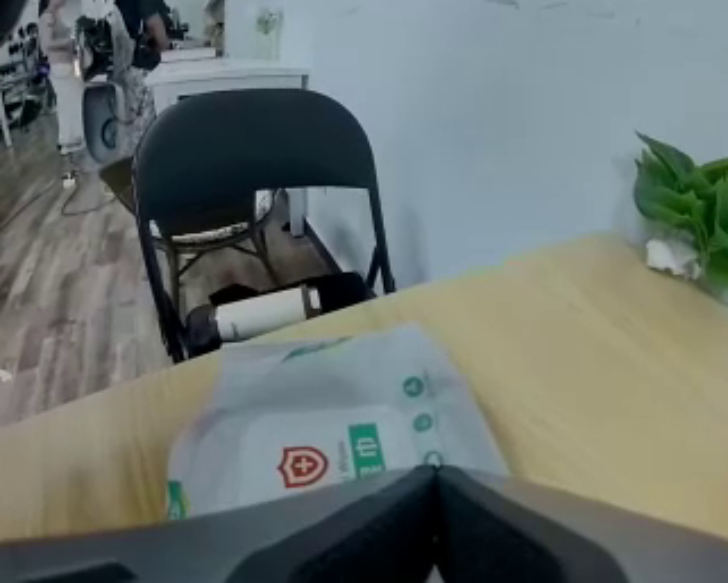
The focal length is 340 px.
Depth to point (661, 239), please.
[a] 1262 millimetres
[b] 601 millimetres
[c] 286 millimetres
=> [c]
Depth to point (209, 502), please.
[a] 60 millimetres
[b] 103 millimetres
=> [b]
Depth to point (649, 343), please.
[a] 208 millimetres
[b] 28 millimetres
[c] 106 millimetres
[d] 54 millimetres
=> [a]
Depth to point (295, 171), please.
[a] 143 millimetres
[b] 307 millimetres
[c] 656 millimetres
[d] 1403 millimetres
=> [c]
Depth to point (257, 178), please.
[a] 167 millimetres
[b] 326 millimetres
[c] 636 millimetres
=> [c]
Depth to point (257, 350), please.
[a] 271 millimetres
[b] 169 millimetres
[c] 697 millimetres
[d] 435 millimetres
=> [b]
